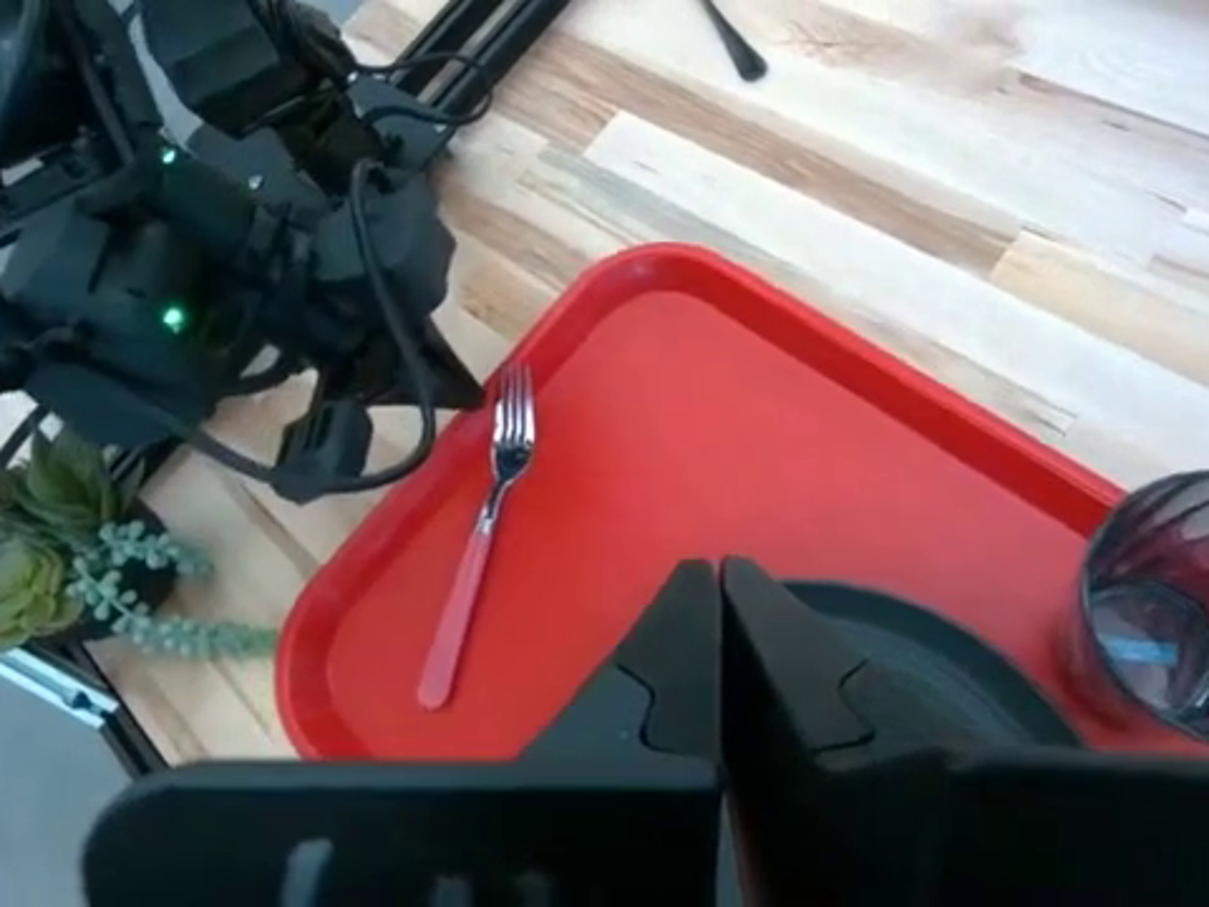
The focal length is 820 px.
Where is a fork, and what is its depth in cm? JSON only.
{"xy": [512, 411], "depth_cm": 47.4}
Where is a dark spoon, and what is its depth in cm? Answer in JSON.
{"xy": [749, 61], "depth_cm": 53.9}
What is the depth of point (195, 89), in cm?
45.1
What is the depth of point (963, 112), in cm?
48.0
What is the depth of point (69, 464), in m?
0.46
